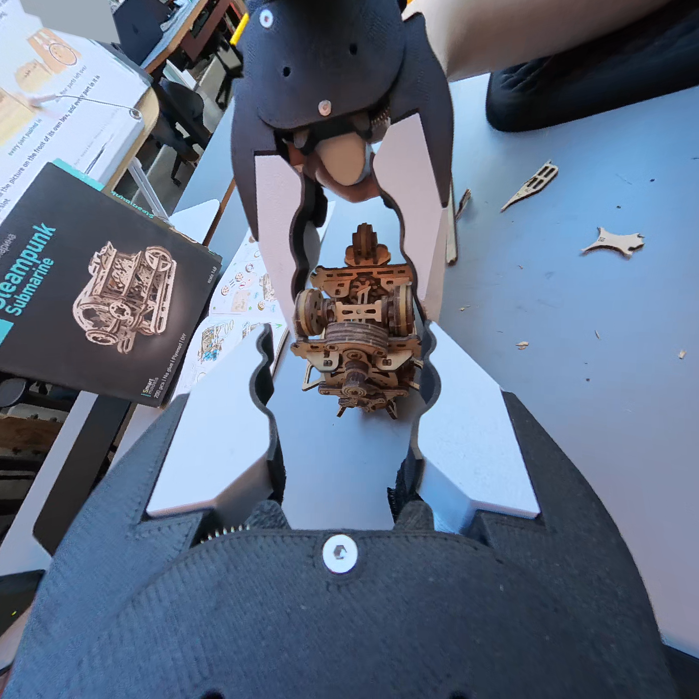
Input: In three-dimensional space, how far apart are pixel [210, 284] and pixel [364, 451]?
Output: 0.288 metres
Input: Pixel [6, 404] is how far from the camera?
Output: 0.932 metres
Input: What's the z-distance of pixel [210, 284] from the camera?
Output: 0.366 metres
